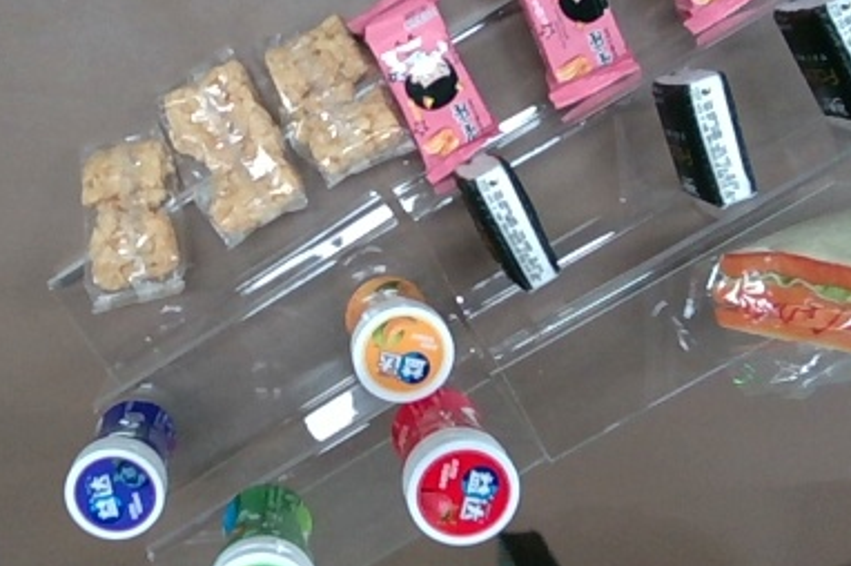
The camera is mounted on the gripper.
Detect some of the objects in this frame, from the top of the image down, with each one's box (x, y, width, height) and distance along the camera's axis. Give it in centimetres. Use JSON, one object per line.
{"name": "black snack box", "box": [653, 69, 104, 138], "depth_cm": 47.0}
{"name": "black snack box", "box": [454, 154, 105, 138], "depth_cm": 48.1}

